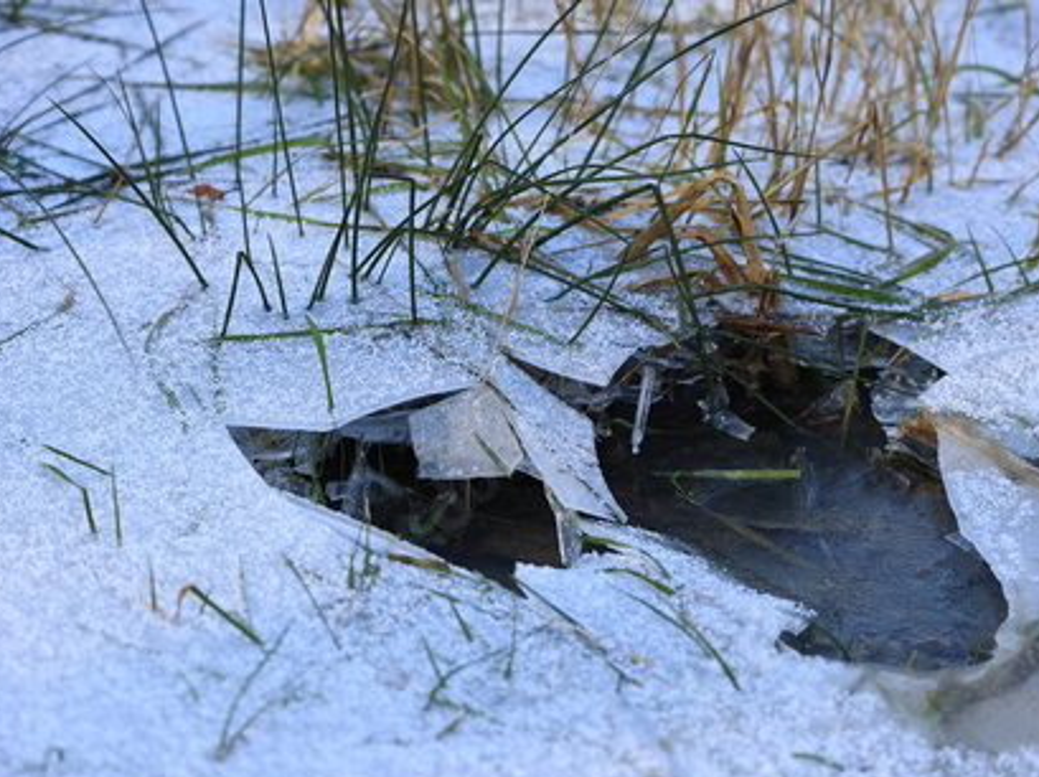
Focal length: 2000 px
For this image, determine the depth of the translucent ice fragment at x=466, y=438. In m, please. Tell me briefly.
The depth is 1.29 m.
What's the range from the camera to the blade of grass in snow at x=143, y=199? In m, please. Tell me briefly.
Looks like 1.32 m.
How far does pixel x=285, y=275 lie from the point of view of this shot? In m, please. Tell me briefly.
Close to 1.39 m.
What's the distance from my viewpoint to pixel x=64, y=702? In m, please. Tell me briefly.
Its depth is about 1.06 m.
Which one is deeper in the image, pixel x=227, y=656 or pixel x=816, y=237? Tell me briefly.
Pixel x=816, y=237 is farther.
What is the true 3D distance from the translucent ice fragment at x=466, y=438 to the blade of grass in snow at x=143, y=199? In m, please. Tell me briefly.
About 0.27 m.
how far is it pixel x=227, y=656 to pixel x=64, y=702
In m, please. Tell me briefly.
Approximately 0.09 m.
